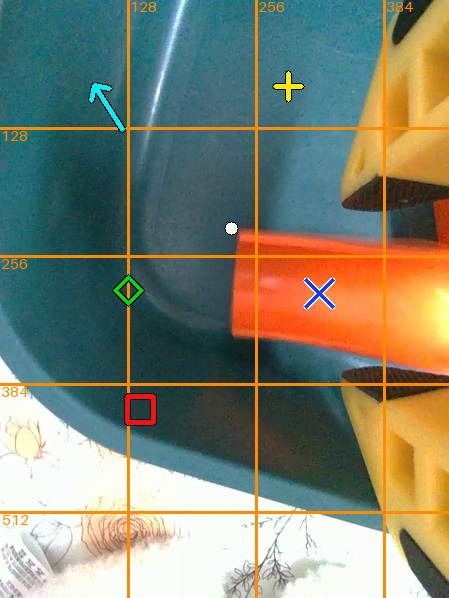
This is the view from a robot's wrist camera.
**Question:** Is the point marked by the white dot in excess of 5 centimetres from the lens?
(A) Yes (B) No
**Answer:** A

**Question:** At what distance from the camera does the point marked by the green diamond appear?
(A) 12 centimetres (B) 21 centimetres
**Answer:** A

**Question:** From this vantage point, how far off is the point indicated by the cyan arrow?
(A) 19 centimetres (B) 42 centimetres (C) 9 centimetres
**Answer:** C

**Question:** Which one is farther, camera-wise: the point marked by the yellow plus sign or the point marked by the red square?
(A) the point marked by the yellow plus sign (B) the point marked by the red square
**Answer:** A

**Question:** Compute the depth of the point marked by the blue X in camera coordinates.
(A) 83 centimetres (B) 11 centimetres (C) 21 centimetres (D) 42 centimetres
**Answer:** B

